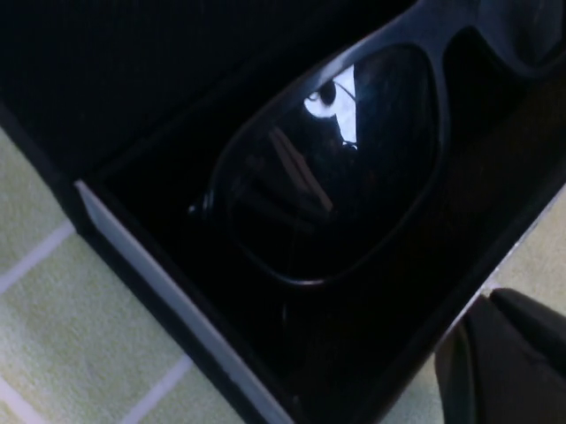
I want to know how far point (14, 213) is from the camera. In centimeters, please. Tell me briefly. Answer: About 13.2 centimetres.
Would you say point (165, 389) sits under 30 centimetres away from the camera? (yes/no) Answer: Yes.
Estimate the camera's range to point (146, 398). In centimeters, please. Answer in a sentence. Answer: It's 12.6 centimetres away.
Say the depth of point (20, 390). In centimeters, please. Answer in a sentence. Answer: It's about 12.2 centimetres away.
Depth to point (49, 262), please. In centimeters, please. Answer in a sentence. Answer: The depth is 13.1 centimetres.
